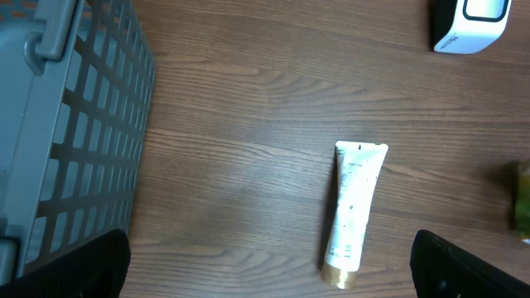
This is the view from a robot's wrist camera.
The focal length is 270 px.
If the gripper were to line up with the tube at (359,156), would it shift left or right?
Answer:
right
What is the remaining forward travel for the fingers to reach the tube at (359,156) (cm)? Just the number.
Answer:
28.5
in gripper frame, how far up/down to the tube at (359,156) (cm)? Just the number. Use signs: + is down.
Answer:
11.2
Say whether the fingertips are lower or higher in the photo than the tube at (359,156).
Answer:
lower
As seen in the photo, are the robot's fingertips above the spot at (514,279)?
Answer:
yes
